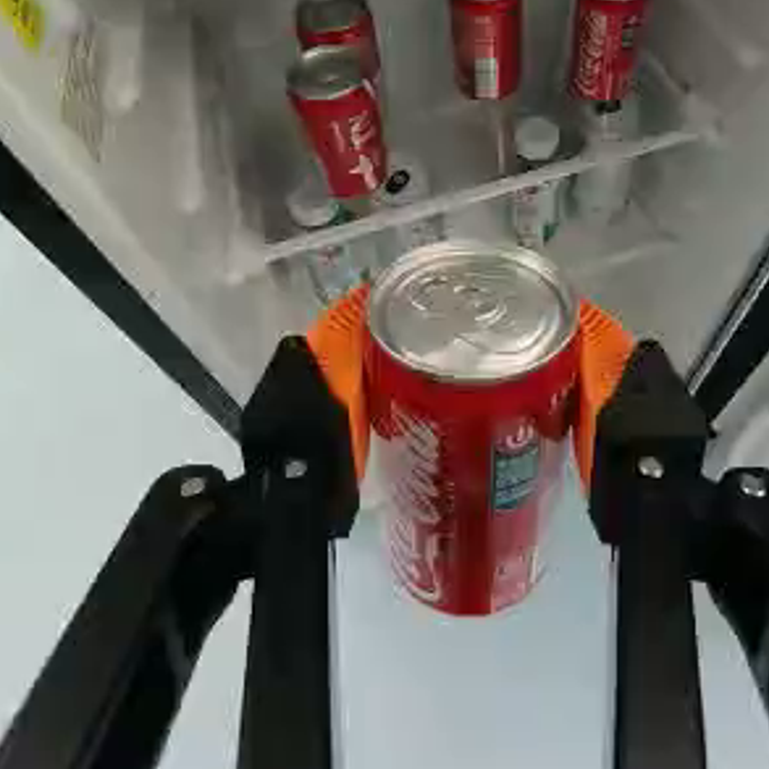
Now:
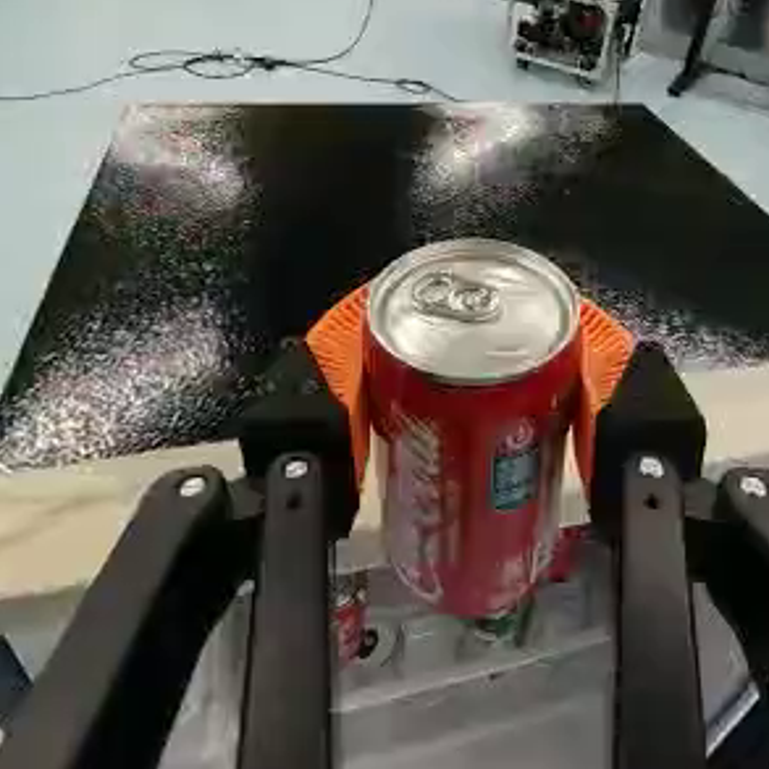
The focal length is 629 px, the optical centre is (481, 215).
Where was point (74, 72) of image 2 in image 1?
out of view
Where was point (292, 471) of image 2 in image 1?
on the gripper
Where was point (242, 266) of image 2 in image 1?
out of view
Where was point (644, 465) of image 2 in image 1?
on the gripper
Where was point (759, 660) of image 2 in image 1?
on the gripper
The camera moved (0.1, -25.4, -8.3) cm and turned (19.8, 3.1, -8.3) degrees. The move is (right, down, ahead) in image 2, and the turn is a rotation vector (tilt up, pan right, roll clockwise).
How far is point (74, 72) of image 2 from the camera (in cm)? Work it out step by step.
Same point in image 1: out of view, so can't triangulate
Estimated depth ≈ 239.8 cm
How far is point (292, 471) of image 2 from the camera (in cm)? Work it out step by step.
Same point in image 1: it moves with the camera, so can't triangulate
Estimated depth ≈ 12.3 cm
